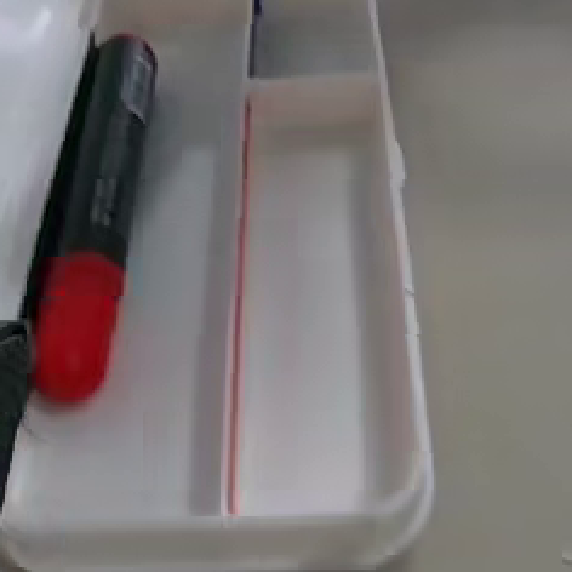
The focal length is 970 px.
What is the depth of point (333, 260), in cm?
21.1
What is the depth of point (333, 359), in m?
0.191
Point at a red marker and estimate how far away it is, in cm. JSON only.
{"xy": [93, 221], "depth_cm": 21.1}
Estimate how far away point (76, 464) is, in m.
0.180
